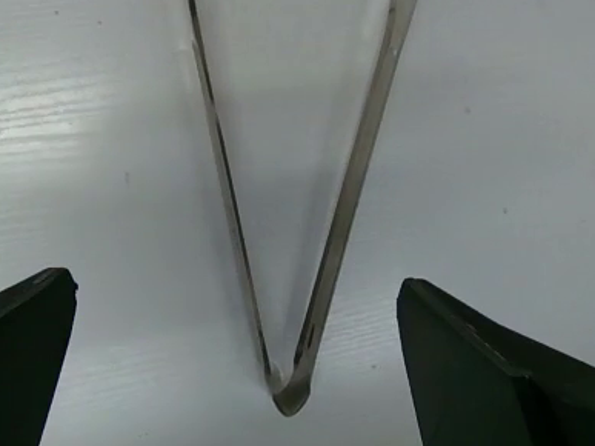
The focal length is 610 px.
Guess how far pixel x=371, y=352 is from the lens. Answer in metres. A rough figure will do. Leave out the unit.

0.34

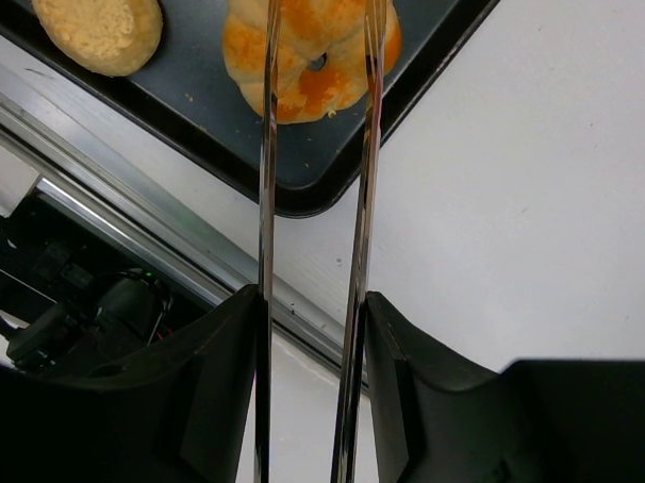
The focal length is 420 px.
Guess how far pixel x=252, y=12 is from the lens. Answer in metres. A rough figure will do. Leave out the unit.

0.22

